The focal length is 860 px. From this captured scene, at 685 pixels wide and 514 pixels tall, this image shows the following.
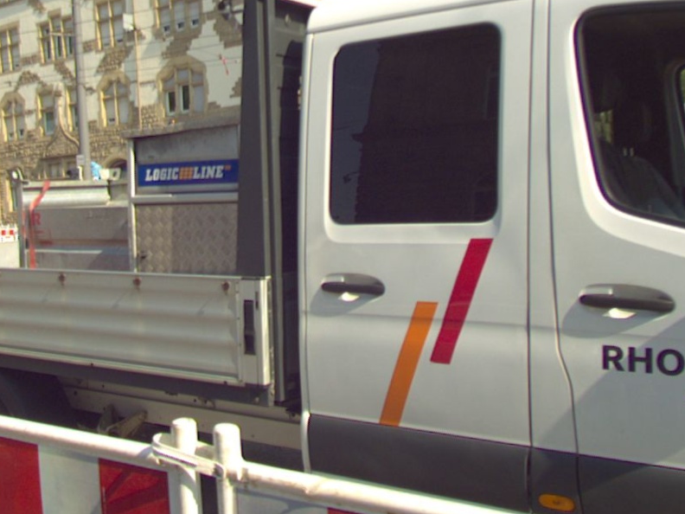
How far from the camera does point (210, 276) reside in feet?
11.3

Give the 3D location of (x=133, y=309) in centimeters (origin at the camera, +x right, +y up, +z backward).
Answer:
(-86, -21, -349)

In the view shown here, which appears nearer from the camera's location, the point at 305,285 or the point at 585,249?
the point at 585,249

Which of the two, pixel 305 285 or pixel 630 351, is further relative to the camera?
pixel 305 285

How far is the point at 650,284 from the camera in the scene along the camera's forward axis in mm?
2697

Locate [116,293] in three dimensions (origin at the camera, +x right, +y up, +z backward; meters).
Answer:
(-0.95, -0.16, -3.56)

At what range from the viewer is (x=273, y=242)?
127 inches

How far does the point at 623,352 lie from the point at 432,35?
1097 millimetres

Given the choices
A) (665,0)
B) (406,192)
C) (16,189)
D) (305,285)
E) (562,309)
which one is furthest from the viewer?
(16,189)

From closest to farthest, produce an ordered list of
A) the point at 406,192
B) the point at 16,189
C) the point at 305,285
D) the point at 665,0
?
the point at 665,0
the point at 406,192
the point at 305,285
the point at 16,189

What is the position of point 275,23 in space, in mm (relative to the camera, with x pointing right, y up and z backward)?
(-250, 835, -3176)

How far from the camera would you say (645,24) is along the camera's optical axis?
9.01 feet

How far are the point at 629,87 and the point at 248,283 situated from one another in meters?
1.40

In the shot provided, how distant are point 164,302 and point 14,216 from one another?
1.62 metres

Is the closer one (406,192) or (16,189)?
(406,192)

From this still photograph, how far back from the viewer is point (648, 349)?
2.69 meters

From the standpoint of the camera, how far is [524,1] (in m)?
2.87

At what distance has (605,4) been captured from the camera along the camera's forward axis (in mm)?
2775

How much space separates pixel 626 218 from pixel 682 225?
0.47 ft

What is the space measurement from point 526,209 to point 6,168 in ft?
9.82

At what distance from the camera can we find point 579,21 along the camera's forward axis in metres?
2.77

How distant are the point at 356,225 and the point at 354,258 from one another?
114mm

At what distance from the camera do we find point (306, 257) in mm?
3274
